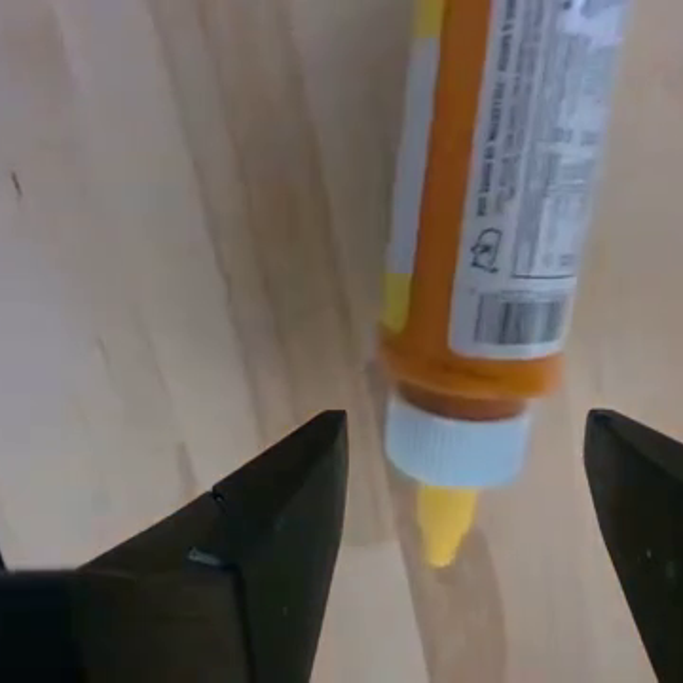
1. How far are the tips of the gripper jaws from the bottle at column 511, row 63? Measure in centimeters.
6 cm
